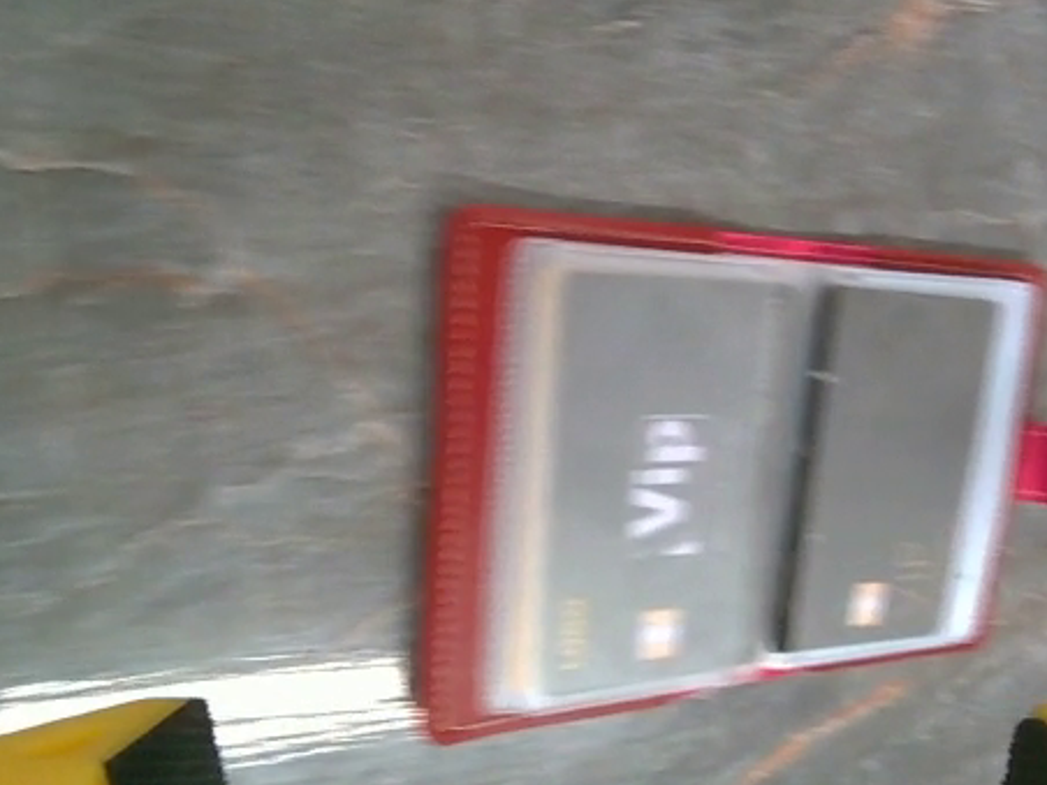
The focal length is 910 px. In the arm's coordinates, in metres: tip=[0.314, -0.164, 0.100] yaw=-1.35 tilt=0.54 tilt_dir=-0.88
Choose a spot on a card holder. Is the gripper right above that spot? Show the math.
Card holder: at (469, 473)
Going straight down, the gripper lands at: (392, 502)
Gap right in the picture ~ 0.013 m
Gap up in the picture ~ 0.006 m
Picture right, in the arm's axes = (cos(yaw), sin(yaw)) = (cos(-1.35), sin(-1.35)) = (0.219, -0.976)
Picture up, in the arm's axes = (-sin(yaw), cos(yaw)) = (0.976, 0.219)
Move = gap right * picture right + gap up * picture up = 0.013 * (0.219, -0.976) + 0.006 * (0.976, 0.219) = (0.009, -0.011) m
New position = tip + move = (0.314, -0.164) + (0.009, -0.011) = (0.323, -0.175) m
Length of the move = sqrt(0.009**2 + (-0.011)**2) = 0.014 m
Lined up (within 0.02 m)? 0.014 < 0.02, so yes
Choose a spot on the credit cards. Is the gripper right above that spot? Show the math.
Credit cards: at (659, 485)
Going straight down, the gripper lands at: (392, 502)
Gap right in the picture ~ 0.052 m
Gap up in the picture ~ -0.002 m
Picture right, in the arm's axes = (cos(yaw), sin(yaw)) = (cos(-1.35), sin(-1.35)) = (0.219, -0.976)
Picture up, in the arm's axes = (-sin(yaw), cos(yaw)) = (0.976, 0.219)
Move = gap right * picture right + gap up * picture up = 0.052 * (0.219, -0.976) + (-0.002) * (0.976, 0.219) = (0.009, -0.051) m
New position = tip + move = (0.314, -0.164) + (0.009, -0.051) = (0.323, -0.215) m
Length of the move = sqrt(0.009**2 + (-0.051)**2) = 0.052 m
Lined up (within 0.02 m)? 0.052 >= 0.02, so no
